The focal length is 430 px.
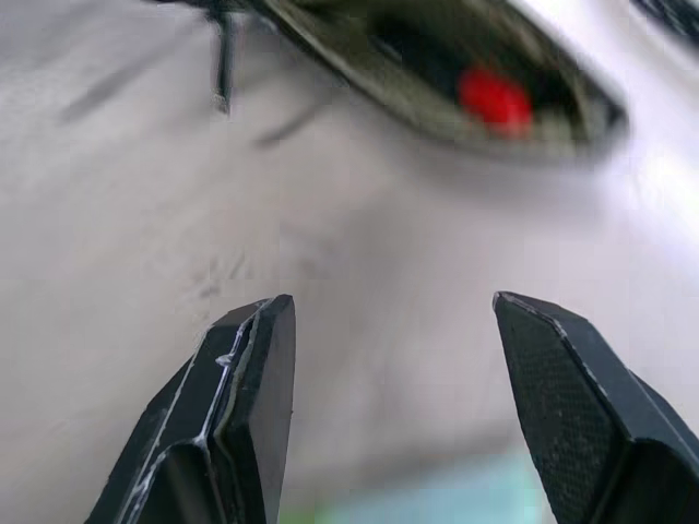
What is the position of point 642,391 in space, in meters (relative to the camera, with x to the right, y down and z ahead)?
(0.042, 0.018, 0.060)

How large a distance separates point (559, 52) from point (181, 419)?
23.7cm

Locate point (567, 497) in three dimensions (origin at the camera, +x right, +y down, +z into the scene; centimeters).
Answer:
(3.6, 3.8, 6.8)

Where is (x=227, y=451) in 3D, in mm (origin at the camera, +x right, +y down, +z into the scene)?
(-16, 25, 58)

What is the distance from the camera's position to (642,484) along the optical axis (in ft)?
0.184

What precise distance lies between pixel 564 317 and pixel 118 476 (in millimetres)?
72

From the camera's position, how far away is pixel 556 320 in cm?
7.3

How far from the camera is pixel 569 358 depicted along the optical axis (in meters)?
0.067

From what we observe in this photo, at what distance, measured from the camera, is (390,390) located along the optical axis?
159mm

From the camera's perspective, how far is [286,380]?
0.277 feet

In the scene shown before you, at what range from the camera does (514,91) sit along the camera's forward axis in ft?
0.720

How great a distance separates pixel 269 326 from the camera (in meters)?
0.074

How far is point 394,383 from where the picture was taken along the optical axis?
16.0cm

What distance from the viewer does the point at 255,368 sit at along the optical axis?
0.065 meters

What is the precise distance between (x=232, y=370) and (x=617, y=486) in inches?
2.24

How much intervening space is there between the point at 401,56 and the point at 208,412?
219mm

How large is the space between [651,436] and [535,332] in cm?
2.7

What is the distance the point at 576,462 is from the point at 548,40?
0.215m
